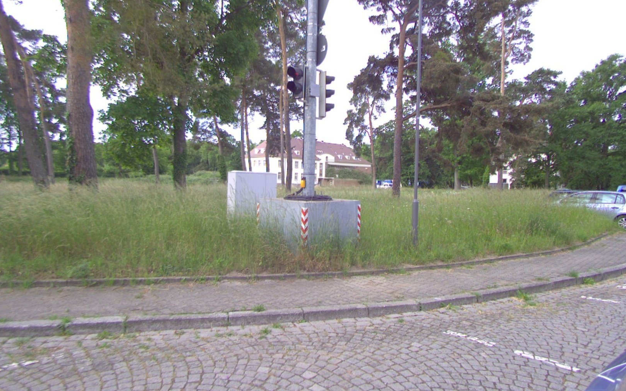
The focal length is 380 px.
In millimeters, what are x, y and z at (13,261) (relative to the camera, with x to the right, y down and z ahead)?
(-4210, 892, 5303)

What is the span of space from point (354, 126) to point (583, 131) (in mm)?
38660

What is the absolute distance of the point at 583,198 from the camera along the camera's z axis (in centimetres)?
1301

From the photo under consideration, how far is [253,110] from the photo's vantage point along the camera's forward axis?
58876mm

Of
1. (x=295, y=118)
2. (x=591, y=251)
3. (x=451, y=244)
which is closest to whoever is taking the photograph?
(x=451, y=244)

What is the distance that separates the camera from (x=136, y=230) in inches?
240

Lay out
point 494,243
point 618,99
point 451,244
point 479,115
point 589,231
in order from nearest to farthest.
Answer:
1. point 451,244
2. point 494,243
3. point 589,231
4. point 479,115
5. point 618,99

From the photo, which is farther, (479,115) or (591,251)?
(479,115)

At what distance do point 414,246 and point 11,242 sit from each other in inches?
256

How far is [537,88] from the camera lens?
2297 inches

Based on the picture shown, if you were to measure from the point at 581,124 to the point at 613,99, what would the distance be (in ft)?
56.8

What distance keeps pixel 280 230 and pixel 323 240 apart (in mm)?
715

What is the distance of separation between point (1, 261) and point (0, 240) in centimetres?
46

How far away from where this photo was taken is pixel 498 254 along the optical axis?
777 cm

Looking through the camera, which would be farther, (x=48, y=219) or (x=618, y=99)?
(x=618, y=99)

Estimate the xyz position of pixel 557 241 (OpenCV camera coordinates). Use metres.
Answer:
(5.78, 1.05, 9.32)

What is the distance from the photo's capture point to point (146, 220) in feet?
21.6

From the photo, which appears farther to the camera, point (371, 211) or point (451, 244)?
point (371, 211)

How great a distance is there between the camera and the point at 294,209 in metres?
6.51

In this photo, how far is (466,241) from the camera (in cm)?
761

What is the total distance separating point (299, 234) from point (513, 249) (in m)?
4.83

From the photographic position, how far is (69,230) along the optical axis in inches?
225

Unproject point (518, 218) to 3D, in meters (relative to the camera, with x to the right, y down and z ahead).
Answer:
(4.93, 0.54, 9.40)
